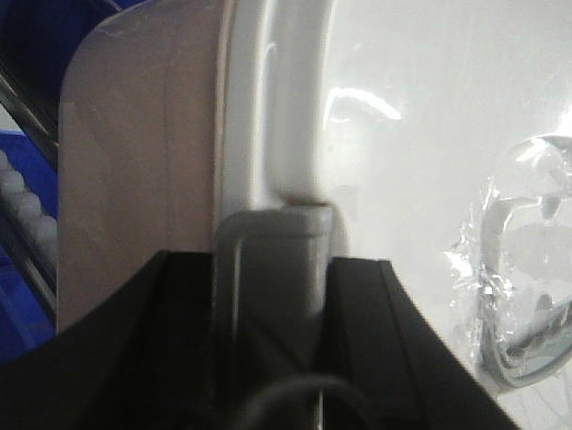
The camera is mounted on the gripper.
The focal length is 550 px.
**Question:** Give me the depth of the white bin near (130, 159).
**Answer:** 14.5 centimeters

**Question:** What's the depth of the spot at (155, 160) in this frame?
**Answer:** 13.5 centimeters

**Question:** For the spot at (483, 331) and the spot at (151, 277), which is farther from the camera?
**Answer:** The spot at (483, 331)

**Question:** Estimate the camera's range to the spot at (214, 296).
**Answer:** 10.0 centimeters

**Question:** Distance from the spot at (151, 277) to the white bin near (130, 159)?
**Answer:** 5.5 centimeters

**Question:** Give me the depth of the spot at (570, 422).
**Answer:** 27.4 centimeters

**Question:** Could you work out the distance between the spot at (155, 160) and the spot at (137, 311)?
**Answer:** 5.5 centimeters

**Question:** From the camera, how far is the spot at (422, 230)?
**Answer:** 15.5 centimeters

